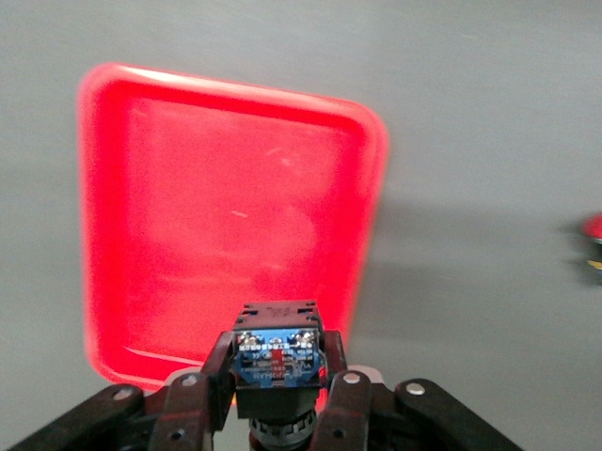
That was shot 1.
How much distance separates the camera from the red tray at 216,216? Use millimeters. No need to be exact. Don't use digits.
Three hundred sixty-two millimetres.
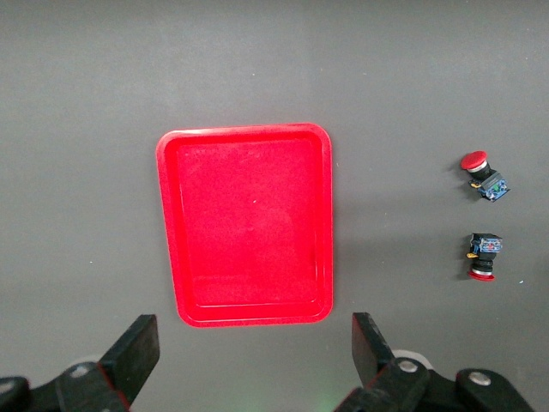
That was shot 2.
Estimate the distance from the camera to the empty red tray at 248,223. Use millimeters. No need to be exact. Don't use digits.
Five hundred fifty-two millimetres.
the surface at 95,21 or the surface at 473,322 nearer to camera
The surface at 95,21.
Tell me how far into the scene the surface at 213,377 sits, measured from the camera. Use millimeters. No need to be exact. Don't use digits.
Six hundred twenty-eight millimetres.
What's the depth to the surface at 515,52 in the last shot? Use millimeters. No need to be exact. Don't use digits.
Four hundred ninety-three millimetres.
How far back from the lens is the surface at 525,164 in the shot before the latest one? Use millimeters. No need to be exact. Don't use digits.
Three hundred thirty-five millimetres.
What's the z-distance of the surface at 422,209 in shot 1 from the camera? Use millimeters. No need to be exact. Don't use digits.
Three hundred fifty-three millimetres.
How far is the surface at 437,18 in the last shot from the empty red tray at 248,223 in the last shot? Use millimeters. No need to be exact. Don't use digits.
Four hundred nineteen millimetres.
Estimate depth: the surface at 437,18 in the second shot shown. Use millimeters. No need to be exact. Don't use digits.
Four hundred eighty-one millimetres.
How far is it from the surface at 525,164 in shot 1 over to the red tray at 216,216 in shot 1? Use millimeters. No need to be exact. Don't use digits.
Two hundred ninety-six millimetres.
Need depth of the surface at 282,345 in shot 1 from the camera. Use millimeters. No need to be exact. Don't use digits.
One hundred thirty-three millimetres.
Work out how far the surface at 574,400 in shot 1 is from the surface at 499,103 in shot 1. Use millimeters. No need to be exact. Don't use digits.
Three hundred forty-five millimetres.
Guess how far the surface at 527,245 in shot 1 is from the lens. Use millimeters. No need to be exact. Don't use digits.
Three hundred fifty-nine millimetres.
